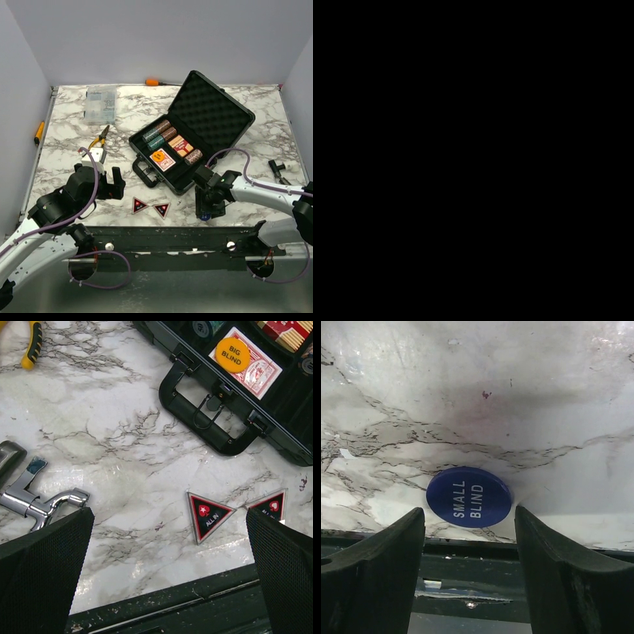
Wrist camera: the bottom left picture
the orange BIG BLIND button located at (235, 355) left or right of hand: Right
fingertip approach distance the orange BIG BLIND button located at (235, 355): 26 cm
